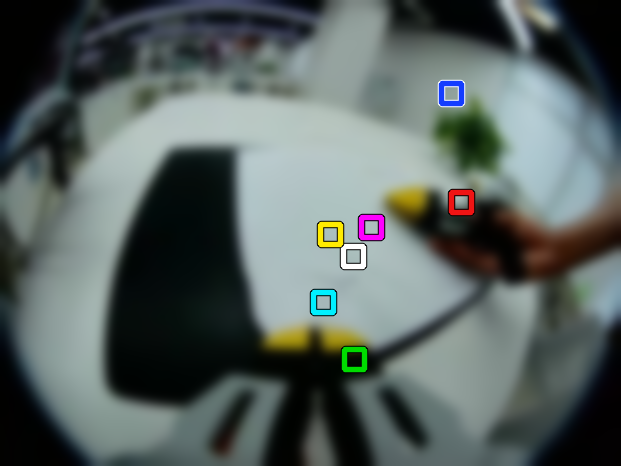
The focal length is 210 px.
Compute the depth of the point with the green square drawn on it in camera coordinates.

7.1 centimetres.

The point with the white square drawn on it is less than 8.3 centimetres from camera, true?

No.

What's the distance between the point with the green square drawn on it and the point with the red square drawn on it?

18.6 centimetres.

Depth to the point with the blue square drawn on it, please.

173.2 centimetres.

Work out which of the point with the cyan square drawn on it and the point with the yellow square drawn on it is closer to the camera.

The point with the cyan square drawn on it.

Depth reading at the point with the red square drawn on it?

16.8 centimetres.

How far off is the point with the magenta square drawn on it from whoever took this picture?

21.3 centimetres.

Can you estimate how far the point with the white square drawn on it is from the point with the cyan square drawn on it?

5.5 centimetres.

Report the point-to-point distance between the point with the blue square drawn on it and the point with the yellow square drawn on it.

298.4 centimetres.

